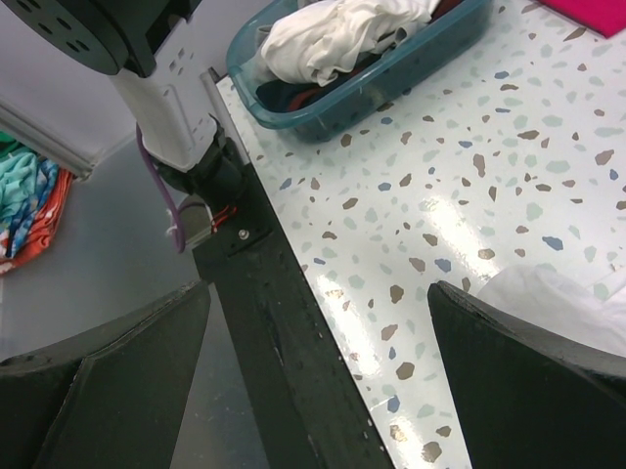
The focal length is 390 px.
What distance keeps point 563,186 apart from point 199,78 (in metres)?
0.358

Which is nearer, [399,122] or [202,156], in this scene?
[202,156]

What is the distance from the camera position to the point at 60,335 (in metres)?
0.566

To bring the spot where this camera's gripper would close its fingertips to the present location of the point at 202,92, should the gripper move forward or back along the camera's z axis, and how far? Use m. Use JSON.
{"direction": "forward", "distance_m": 0.186}

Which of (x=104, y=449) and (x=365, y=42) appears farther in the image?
(x=365, y=42)

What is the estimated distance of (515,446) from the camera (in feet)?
0.273

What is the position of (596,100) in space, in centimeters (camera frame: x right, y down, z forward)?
(29.3, -14.9, 40.4)

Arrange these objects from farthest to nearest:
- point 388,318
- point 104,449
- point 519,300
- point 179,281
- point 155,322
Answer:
point 179,281, point 388,318, point 519,300, point 155,322, point 104,449

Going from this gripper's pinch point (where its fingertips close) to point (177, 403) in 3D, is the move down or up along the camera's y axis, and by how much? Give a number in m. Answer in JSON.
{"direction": "down", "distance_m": 0.032}

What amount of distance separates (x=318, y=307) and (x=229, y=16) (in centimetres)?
52.2

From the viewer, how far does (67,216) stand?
685 mm

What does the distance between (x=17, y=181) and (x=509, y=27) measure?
0.784m

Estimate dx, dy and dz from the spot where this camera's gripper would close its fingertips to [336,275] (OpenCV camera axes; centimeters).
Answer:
(2.0, 2.2, 29.0)

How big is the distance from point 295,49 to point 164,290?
1.165 feet

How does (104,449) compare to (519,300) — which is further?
(519,300)

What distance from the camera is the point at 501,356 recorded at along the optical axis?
9.0 cm

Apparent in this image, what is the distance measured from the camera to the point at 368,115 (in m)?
0.516

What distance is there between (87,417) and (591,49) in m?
0.559

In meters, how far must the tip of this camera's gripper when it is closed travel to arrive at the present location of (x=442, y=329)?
0.048

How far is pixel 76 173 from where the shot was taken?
28.20 inches

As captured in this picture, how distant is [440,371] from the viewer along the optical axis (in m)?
0.357

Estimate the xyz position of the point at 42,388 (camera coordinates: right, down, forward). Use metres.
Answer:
(-0.045, 0.024, 0.061)

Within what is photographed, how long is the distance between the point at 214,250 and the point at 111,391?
44.8cm

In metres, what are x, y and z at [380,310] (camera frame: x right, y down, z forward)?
(0.063, 0.073, 0.403)

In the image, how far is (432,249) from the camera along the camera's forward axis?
408mm

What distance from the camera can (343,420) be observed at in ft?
1.210

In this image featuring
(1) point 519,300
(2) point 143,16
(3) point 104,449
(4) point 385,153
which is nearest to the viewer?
(3) point 104,449
